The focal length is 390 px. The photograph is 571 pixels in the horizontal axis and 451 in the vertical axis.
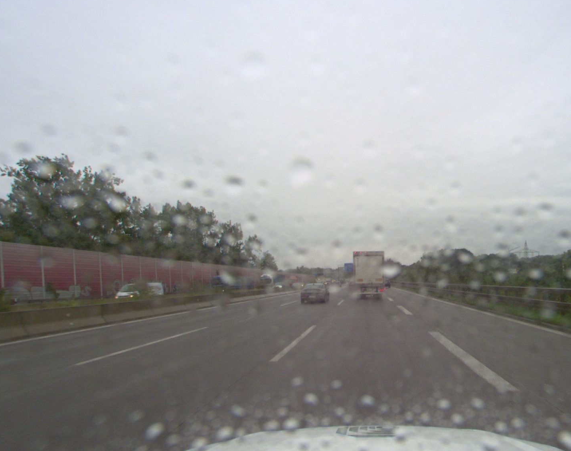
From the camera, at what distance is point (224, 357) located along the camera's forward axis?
8.14 meters

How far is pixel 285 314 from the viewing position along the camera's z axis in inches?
738

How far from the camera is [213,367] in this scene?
7.33 metres

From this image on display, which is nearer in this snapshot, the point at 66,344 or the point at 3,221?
the point at 66,344

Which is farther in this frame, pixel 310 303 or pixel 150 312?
pixel 310 303

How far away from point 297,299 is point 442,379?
67.7 feet

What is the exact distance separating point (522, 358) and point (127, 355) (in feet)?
27.3

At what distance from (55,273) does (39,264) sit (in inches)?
79.6

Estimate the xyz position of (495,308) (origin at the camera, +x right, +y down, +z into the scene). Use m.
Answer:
(9.66, 3.65, 16.01)

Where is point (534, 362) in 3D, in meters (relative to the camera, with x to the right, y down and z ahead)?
(4.49, 2.41, 6.04)

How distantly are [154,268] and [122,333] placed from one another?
164 feet

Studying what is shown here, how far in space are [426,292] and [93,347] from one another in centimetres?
3367

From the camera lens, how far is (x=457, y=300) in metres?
23.6

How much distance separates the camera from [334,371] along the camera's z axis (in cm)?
641

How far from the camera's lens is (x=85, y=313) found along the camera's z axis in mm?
15974

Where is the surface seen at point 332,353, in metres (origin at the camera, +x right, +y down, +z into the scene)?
(1.00, 2.67, 7.90)

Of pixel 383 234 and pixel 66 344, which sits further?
pixel 383 234

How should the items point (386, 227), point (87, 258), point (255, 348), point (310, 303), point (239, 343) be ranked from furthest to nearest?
point (87, 258), point (386, 227), point (310, 303), point (239, 343), point (255, 348)

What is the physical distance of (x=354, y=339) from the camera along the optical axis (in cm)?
987

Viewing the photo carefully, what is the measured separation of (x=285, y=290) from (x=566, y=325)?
139ft

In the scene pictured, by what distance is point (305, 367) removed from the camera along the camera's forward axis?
6791mm

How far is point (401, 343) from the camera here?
879 centimetres

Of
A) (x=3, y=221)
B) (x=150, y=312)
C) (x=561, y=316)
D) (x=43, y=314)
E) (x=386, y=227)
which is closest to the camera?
(x=561, y=316)
